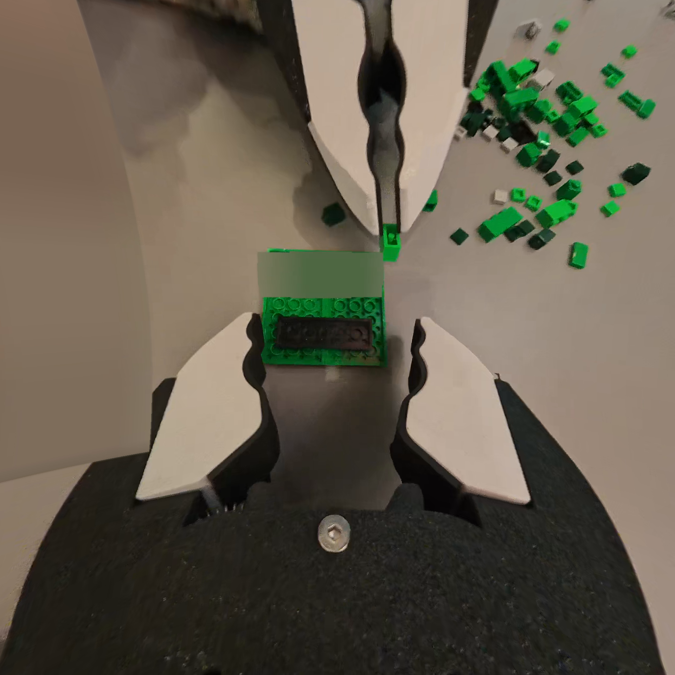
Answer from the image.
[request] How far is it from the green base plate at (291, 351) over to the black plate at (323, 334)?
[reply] 1.8 centimetres.
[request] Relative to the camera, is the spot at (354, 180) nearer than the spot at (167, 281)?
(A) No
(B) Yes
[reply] (B)
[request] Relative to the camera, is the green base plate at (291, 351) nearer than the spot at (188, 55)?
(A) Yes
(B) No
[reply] (A)
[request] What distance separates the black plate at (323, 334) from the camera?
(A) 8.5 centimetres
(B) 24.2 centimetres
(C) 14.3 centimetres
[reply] (C)
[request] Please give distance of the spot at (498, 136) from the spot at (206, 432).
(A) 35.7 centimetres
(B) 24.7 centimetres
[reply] (B)
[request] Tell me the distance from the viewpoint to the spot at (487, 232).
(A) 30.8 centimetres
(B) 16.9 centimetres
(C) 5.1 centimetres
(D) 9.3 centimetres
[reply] (B)
